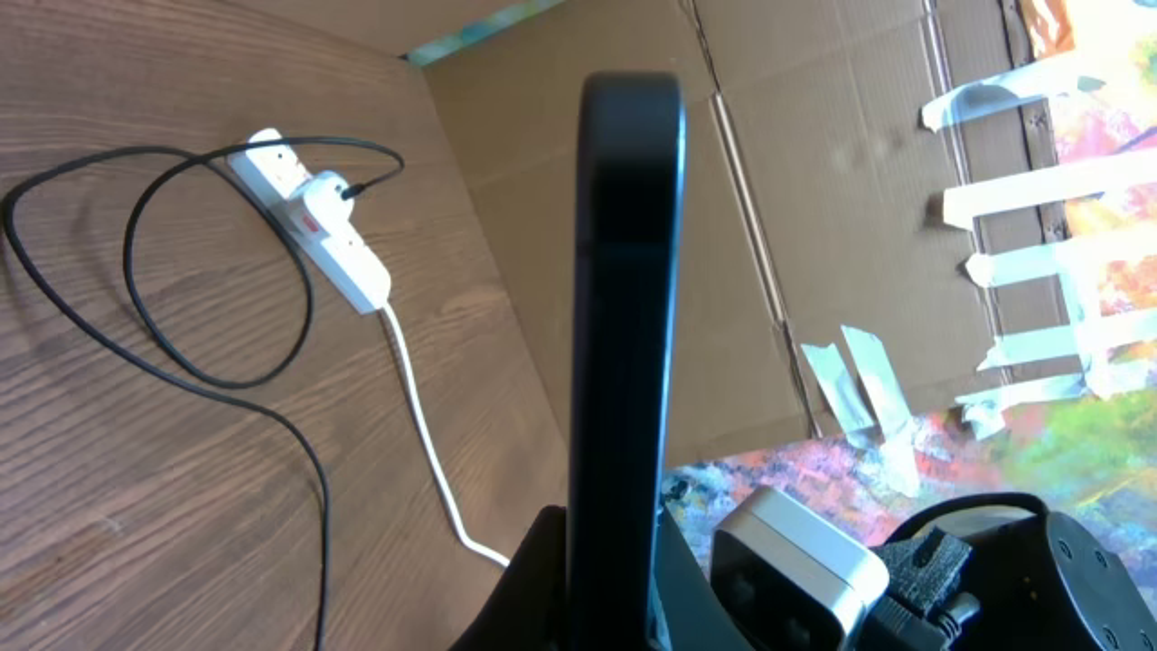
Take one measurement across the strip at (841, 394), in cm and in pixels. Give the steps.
Actual span ~ 16.4 cm
Opposite edges: (818, 347), (860, 430)
Span in pixels = sqrt((860 - 818)**2 + (430 - 347)**2) = 93 px
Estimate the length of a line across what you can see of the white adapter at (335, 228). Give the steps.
Actual span ~ 18.9 cm
Opposite edges: (263, 146), (390, 290)
Span in pixels = sqrt((390 - 263)**2 + (290 - 146)**2) = 192 px
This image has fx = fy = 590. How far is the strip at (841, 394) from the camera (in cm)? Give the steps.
Distance = focal length * actual span / span in pixels = 590 * 16.4 / 93 = 104.0 cm
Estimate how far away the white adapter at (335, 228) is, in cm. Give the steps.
Distance = focal length * actual span / span in pixels = 590 * 18.9 / 192 = 58.1 cm
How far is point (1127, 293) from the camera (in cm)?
86.4
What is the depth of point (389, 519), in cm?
59.3
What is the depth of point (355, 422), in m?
0.587
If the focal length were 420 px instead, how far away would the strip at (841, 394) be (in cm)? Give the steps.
Distance = focal length * actual span / span in pixels = 420 * 16.4 / 93 = 74.1 cm
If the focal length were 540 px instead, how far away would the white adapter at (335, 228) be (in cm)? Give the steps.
Distance = focal length * actual span / span in pixels = 540 * 18.9 / 192 = 53.2 cm
